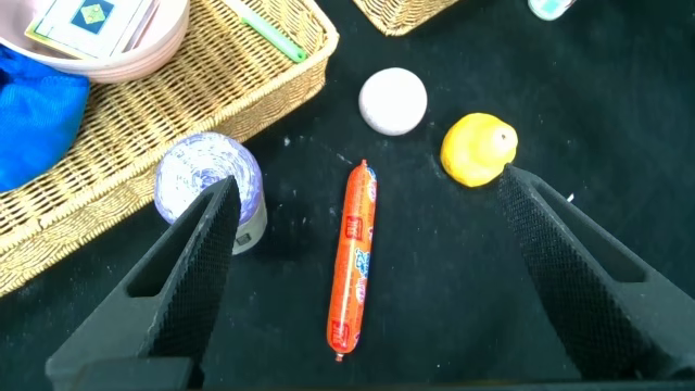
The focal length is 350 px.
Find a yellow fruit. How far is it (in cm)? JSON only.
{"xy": [479, 146], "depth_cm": 32.2}
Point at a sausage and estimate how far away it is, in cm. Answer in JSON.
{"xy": [349, 294], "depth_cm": 29.3}
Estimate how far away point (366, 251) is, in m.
0.308
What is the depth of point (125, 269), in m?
0.287
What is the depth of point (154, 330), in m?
0.068
